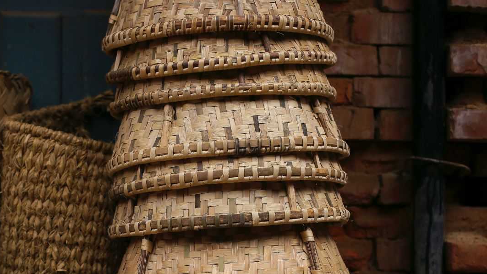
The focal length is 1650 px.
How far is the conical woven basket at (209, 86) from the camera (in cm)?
287.7
